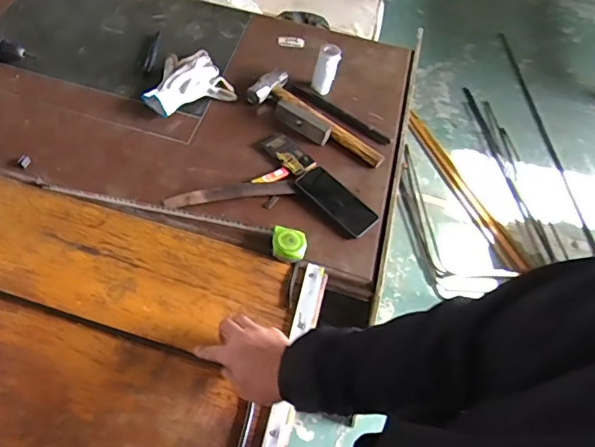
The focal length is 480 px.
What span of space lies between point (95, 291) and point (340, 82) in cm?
73.3

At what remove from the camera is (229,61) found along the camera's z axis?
1121mm

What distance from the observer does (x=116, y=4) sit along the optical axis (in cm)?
117.8

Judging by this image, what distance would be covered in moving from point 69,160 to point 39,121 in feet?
0.458

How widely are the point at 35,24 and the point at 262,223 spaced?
763mm

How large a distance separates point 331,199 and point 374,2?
1.427 meters

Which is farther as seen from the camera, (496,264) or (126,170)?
(496,264)

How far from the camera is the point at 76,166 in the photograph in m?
0.854

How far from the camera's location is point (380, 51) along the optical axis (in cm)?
120.6

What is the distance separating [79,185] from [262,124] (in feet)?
1.347

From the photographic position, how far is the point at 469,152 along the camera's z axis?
2.160 m

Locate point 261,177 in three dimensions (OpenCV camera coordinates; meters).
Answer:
(-0.072, -0.087, 0.922)

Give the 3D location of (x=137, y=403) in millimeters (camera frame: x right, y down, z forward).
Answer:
(-233, 262, 664)

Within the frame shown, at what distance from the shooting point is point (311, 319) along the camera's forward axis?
0.771m

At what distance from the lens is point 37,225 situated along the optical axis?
0.790 meters

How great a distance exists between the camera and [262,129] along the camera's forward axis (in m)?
1.030

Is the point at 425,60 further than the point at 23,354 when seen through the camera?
Yes

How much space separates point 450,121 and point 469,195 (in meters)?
0.394

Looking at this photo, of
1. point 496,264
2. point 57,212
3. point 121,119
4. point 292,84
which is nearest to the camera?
point 57,212

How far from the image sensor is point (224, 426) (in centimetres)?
67.0

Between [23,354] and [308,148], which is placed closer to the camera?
[23,354]

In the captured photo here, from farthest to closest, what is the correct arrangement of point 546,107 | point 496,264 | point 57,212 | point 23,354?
point 546,107
point 496,264
point 57,212
point 23,354

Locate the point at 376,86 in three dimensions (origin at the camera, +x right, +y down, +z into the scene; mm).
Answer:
(174, -315, 1172)
